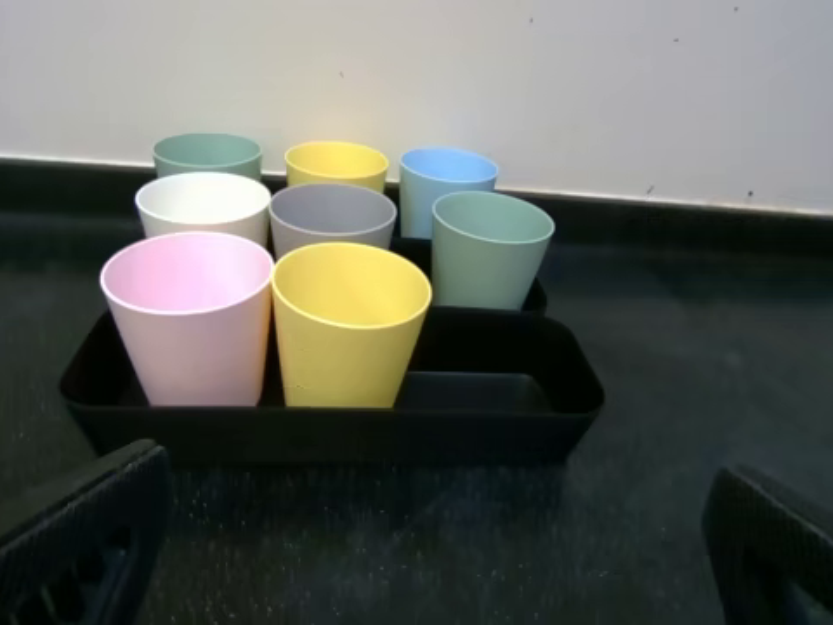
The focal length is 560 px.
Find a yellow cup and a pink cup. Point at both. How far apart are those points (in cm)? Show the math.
Yellow cup: at (349, 289), depth ≈ 31.2 cm
Pink cup: at (188, 278), depth ≈ 29.0 cm
Difference across the image ≈ 8.2 cm
Depth difference = 31.2 - 29.0 = 2.2 cm
Straight-line distance = sqrt(difference across the image^2 + depth difference^2) = sqrt(8.2^2 + 2.2^2) = 8.5 cm
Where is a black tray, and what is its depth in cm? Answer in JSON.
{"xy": [500, 396], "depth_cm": 34.8}
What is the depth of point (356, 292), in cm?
31.3
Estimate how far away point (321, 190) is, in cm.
37.6
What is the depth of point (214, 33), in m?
0.445
